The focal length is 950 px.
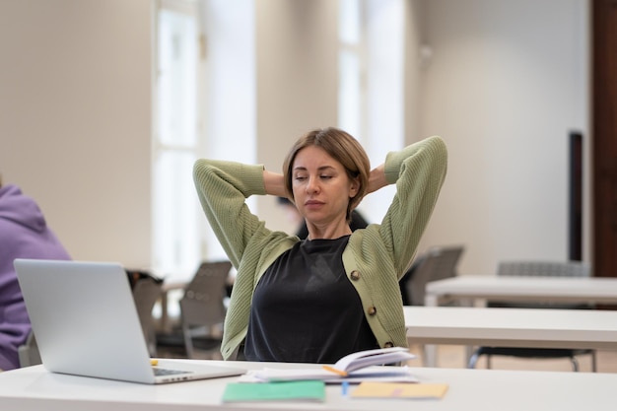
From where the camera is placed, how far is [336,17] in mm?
8203

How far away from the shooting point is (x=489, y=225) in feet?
32.8

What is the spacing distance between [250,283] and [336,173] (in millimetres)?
374

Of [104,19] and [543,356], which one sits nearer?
[543,356]

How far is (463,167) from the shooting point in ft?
33.1

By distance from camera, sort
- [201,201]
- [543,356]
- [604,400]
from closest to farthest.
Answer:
[604,400]
[201,201]
[543,356]

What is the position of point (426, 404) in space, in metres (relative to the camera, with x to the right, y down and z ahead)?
(0.20, 0.34, 1.60)

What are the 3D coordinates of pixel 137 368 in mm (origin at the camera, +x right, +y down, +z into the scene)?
(-321, 306, 1779)

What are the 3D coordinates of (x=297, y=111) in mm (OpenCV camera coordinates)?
(-91, -748, 7562)

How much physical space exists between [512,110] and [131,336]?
28.3 ft

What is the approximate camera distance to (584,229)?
9062 mm

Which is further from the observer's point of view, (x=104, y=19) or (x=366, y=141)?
(x=366, y=141)

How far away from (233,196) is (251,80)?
14.1 ft

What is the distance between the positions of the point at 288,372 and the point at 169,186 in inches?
201

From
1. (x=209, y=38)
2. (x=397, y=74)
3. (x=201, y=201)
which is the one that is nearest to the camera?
(x=201, y=201)

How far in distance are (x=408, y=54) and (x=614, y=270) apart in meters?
2.99

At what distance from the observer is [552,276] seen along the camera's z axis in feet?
18.0

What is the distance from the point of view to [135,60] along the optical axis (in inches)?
227

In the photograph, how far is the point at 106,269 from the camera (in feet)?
5.57

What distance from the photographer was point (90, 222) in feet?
17.7

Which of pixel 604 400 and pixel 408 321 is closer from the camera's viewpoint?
pixel 604 400

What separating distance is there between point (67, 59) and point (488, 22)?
5.87 metres

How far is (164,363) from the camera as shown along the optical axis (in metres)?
2.06
